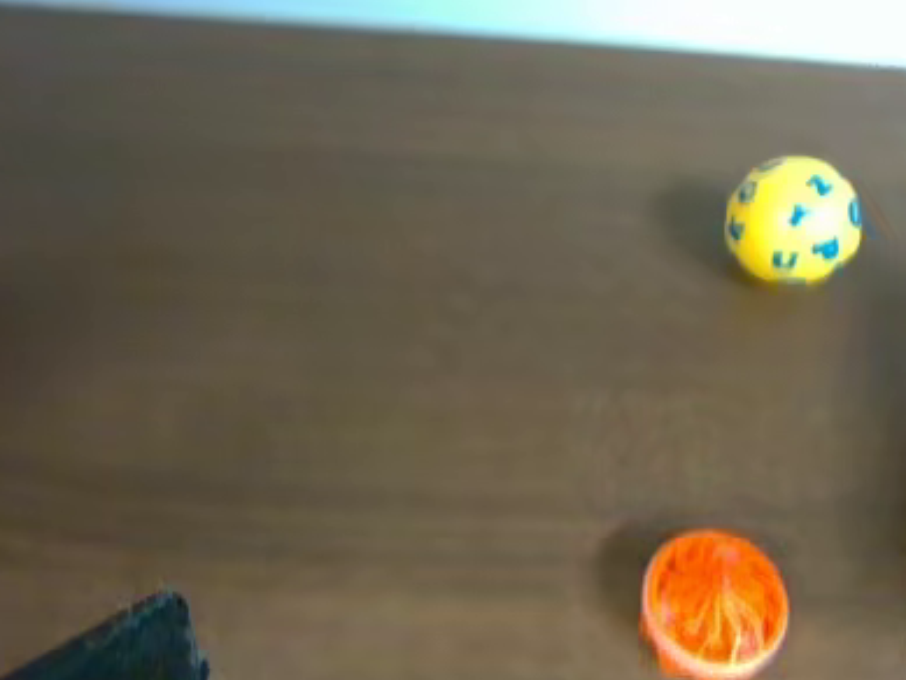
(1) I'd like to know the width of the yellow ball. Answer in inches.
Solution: The width across the yellow ball works out to 2.5 in.
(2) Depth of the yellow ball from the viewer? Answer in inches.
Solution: The camera's distance to the yellow ball comes out to 14.1 in.
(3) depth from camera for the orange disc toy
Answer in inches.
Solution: Measured from the camera, the orange disc toy is 10.4 in away.
